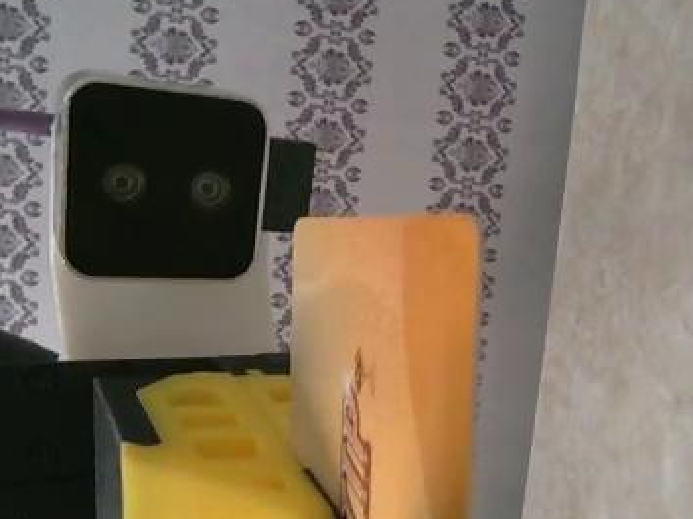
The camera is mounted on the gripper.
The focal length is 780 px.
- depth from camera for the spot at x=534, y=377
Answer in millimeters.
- 723 mm
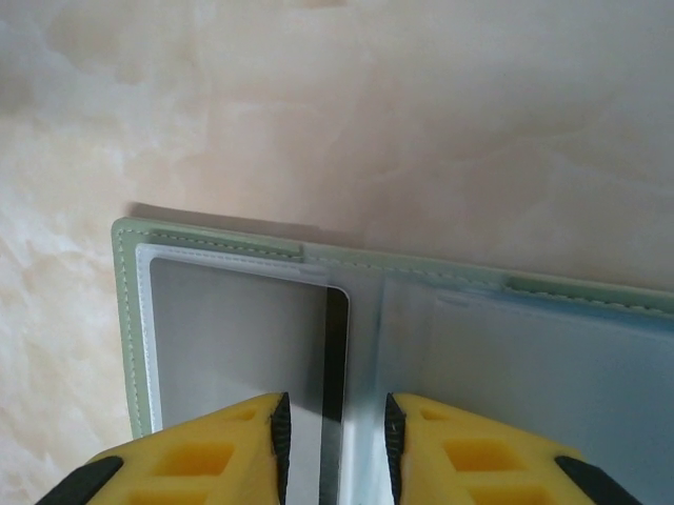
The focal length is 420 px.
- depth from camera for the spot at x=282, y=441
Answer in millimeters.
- 86 mm
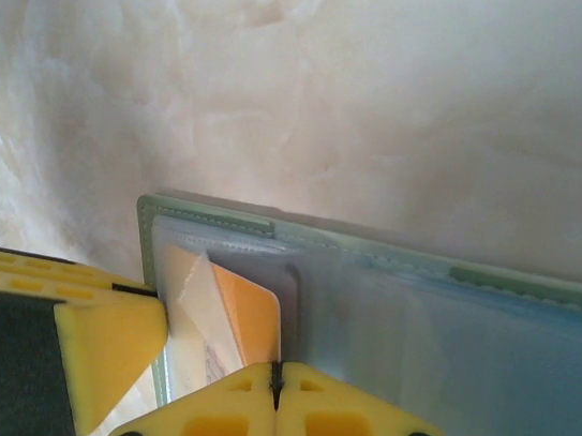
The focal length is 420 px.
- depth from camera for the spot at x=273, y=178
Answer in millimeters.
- 104 mm
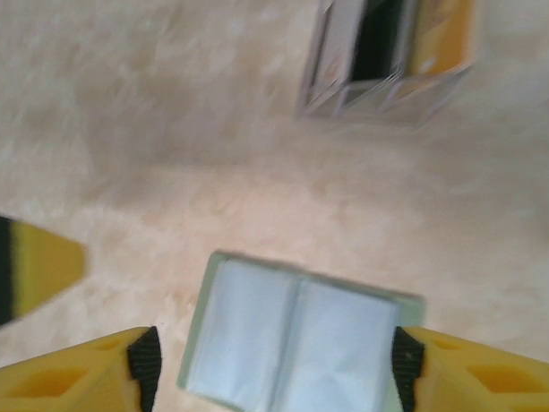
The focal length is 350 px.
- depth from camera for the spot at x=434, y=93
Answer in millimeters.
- 208 mm
